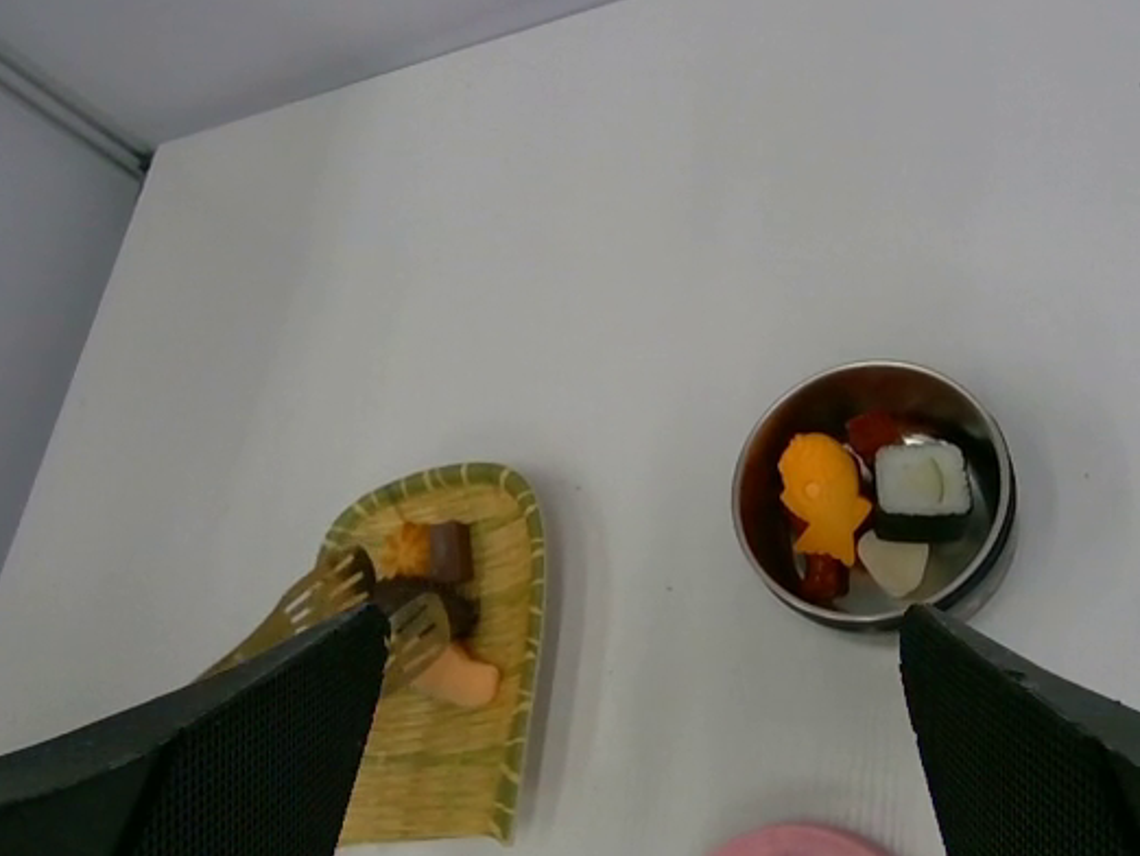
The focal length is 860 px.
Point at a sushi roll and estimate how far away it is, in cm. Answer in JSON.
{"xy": [922, 472], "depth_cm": 38.5}
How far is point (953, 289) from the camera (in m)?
0.446
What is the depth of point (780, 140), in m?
0.527
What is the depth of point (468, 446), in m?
0.554
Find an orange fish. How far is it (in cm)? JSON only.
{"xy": [820, 479], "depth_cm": 39.2}
